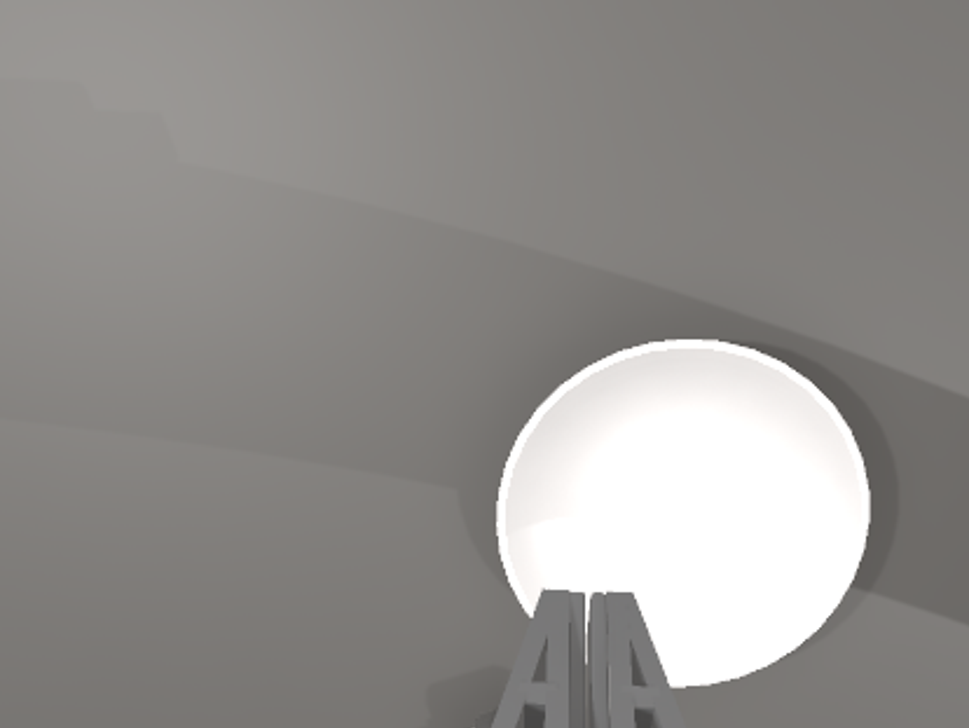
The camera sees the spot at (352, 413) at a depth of 332 mm.
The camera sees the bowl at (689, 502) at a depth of 335 mm.
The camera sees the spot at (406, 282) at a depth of 318 mm.
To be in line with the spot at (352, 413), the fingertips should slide 88 mm left.
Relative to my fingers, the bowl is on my right.
